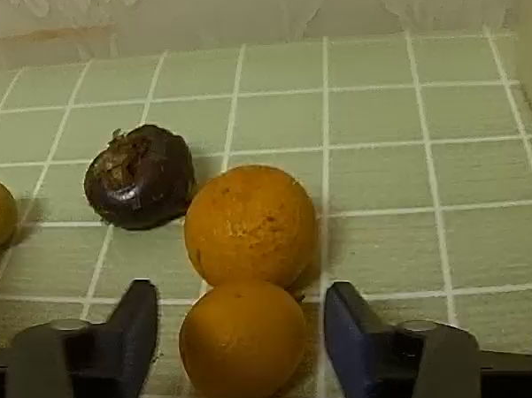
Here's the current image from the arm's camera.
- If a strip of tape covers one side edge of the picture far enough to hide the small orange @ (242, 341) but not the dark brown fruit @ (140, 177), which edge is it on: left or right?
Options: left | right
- right
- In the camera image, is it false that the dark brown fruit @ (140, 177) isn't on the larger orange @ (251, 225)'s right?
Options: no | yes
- no
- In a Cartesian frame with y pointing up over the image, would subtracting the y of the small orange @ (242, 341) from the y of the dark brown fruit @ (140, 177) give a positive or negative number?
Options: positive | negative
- positive
